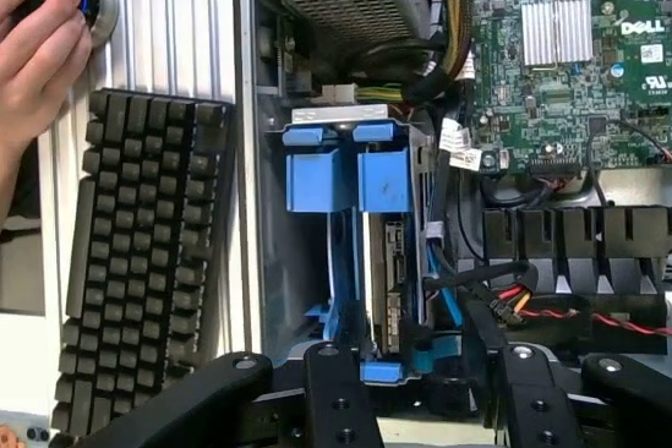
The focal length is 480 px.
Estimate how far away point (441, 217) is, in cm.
27.2
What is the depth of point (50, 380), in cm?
45.7
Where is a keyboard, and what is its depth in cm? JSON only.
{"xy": [141, 261], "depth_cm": 38.2}
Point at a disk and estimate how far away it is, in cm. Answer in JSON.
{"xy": [361, 201], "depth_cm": 21.4}
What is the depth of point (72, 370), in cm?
39.9
